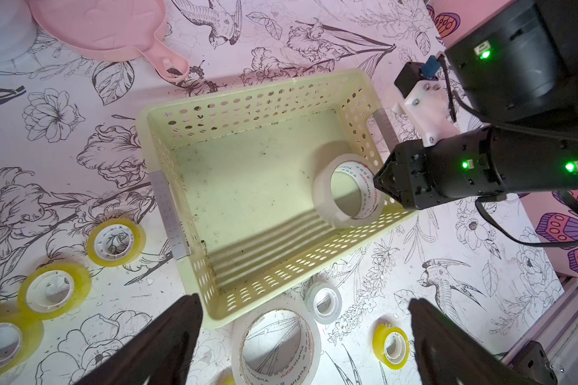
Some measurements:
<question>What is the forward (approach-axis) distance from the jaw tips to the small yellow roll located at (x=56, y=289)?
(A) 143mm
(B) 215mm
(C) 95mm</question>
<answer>C</answer>
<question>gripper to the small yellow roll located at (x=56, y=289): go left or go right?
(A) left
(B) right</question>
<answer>A</answer>
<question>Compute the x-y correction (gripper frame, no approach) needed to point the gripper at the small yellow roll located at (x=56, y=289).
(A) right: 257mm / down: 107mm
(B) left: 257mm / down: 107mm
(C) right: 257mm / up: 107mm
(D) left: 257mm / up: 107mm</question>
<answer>B</answer>
